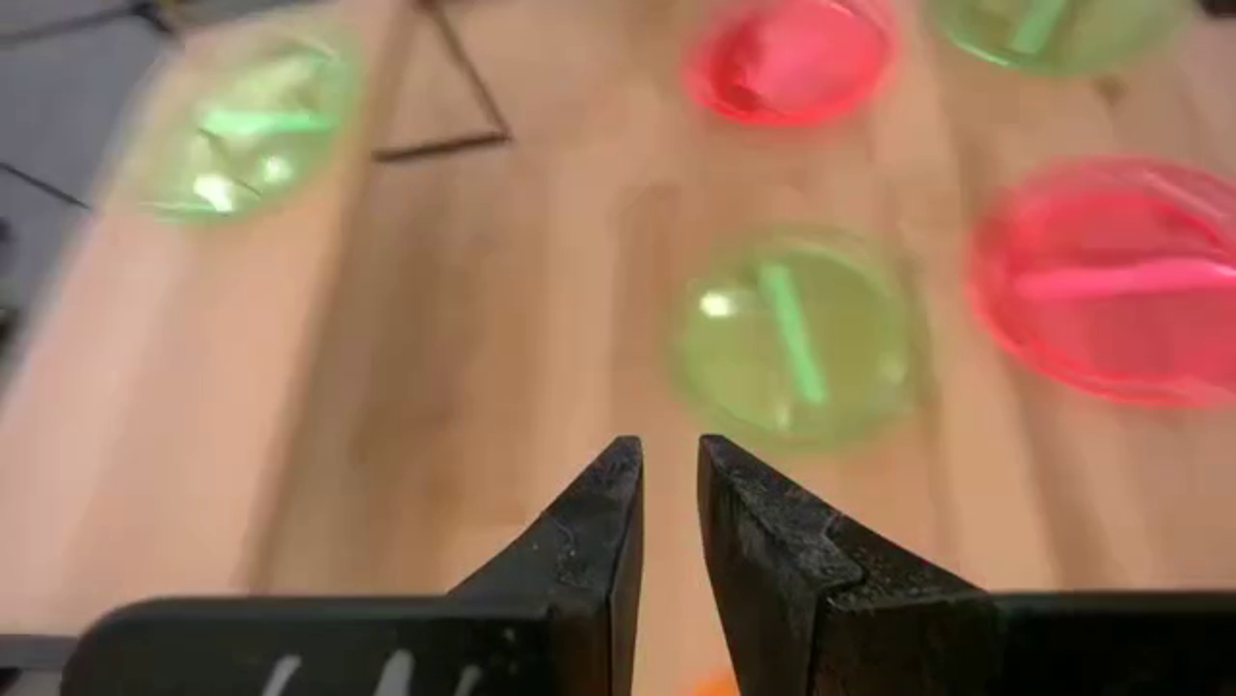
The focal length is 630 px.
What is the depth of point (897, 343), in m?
0.38
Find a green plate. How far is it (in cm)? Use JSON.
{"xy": [792, 341], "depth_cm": 39.5}
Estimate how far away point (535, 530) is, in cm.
6.8
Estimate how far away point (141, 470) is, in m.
0.29
